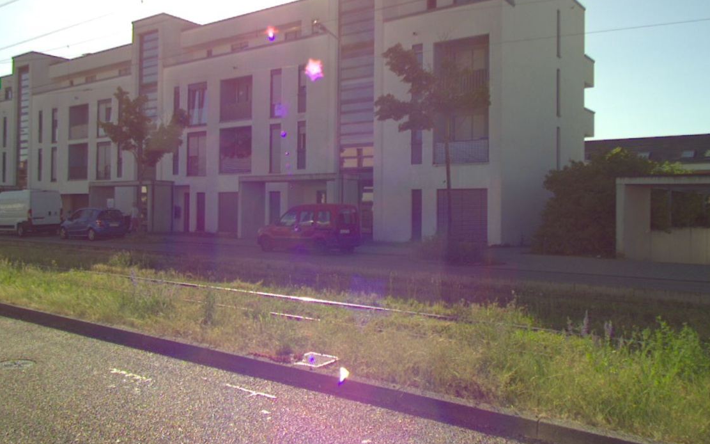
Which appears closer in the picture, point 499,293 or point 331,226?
point 499,293

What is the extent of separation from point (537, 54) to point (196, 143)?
18.8 m

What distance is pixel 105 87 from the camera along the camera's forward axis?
40977 mm

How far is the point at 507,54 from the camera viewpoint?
2675 cm

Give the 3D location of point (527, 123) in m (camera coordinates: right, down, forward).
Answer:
(7.44, -4.22, 28.62)

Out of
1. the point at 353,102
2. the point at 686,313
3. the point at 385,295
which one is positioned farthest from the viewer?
the point at 353,102

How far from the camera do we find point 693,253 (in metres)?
28.4

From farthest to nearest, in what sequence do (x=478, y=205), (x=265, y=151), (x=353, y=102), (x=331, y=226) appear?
1. (x=265, y=151)
2. (x=353, y=102)
3. (x=478, y=205)
4. (x=331, y=226)

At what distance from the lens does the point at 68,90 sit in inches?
1710

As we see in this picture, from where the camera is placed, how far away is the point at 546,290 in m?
12.5

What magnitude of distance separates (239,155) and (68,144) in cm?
1716

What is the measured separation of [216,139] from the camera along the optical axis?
35.1 meters

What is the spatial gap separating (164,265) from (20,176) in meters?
38.9

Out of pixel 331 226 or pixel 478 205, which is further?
pixel 478 205

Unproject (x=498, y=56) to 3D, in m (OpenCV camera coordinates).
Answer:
(5.73, -6.49, 26.19)

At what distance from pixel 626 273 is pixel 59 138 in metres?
39.6

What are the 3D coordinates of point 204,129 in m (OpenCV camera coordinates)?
(-8.62, -5.14, 35.64)

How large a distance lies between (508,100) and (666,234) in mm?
7632

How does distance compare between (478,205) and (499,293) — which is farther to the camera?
(478,205)

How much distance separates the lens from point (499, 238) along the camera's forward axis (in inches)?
1034

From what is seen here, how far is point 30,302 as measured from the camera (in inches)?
320

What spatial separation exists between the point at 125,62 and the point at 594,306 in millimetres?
38801

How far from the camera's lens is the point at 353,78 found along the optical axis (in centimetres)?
3001
